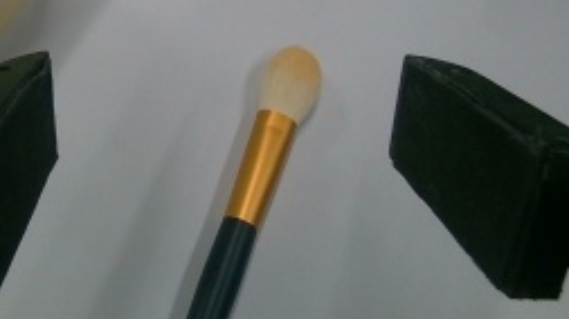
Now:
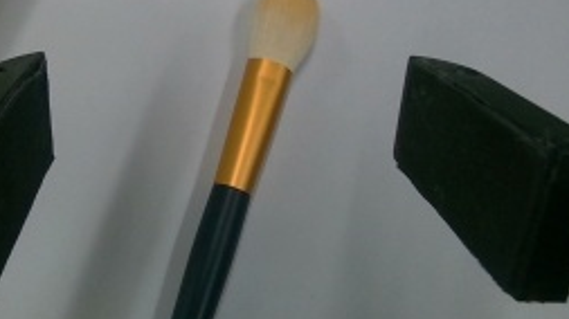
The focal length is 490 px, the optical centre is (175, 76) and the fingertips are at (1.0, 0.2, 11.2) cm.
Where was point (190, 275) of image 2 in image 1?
[199, 298]
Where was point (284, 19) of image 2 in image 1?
[291, 77]
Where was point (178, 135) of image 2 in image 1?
[192, 176]
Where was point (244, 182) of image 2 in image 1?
[252, 216]
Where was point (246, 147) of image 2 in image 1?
[254, 186]
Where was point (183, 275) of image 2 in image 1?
[192, 298]
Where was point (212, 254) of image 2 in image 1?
[221, 280]
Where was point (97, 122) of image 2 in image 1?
[119, 159]
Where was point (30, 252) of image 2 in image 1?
[46, 272]
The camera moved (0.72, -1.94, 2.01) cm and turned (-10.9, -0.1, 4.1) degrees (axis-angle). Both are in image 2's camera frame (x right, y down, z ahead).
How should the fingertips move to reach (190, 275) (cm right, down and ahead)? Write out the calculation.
Same point in image 1: (199, 298)
Lens distortion: small
With the camera's turn undone = (199, 298) rotated by (10.9, 0.1, -4.1) degrees = (210, 191)
Shift in y = 191 - 275 = -84 px
Pixels from centre = 191 - 76 = 115 px
Depth = (focal length * move down - pixels from centre * move ahead) / shift = (490 * (-1.94) - 115 * 2.01) / (-84) = (-950.6 - 231.15) / (-84) = -1181.75 / (-84) = 14.1 cm
Right of the camera = (x - centre x) * depth / focal length = (190 - 175) * 14.1 / 490 = 0.4 cm
Down from the camera = (y - centre y) * depth / focal length = (275 - 76) * 14.1 / 490 = 5.7 cm
Offset = (right, down, depth) - fingertips = (0.4, 5.7, 14.1) - (1.0, 0.2, 11.2) = (-0.6, 5.5, 2.9) cm
Between the fingers? no
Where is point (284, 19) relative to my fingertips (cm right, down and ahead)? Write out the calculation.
Same point in image 1: (291, 77)
Lens distortion: small
With the camera's turn undone = (291, 77) rotated by (10.9, 0.1, -4.1) degrees = (291, -26)
Shift in y = -26 - 19 = -45 px
Pixels from centre = -26 - 76 = -102 px
Depth = (focal length * move down - pixels from centre * move ahead) / shift = (490 * (-1.94) - (-102) * 2.01) / (-45) = (-950.6 - (-205.02)) / (-45) = -745.58 / (-45) = 16.6 cm
Right of the camera = (x - centre x) * depth / focal length = (284 - 175) * 16.6 / 490 = 3.7 cm
Down from the camera = (y - centre y) * depth / focal length = (19 - 76) * 16.6 / 490 = -1.9 cm
Offset = (right, down, depth) - fingertips = (3.7, -1.9, 16.6) - (1.0, 0.2, 11.2) = (2.7, -2.1, 5.4) cm
Between the fingers? no
